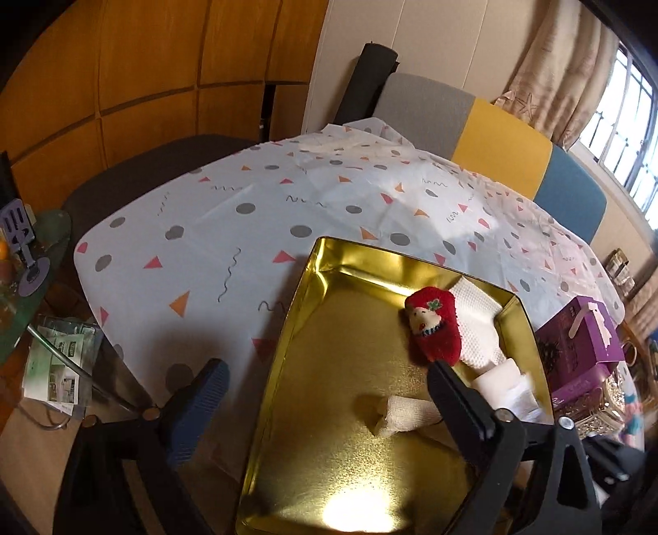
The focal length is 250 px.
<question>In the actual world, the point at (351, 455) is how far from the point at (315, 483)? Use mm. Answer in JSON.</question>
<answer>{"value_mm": 37}</answer>
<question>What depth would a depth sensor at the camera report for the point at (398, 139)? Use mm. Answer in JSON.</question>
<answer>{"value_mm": 848}</answer>
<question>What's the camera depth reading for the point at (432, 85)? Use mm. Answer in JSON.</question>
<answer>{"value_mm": 719}</answer>
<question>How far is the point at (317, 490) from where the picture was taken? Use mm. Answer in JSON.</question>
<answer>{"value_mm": 144}</answer>
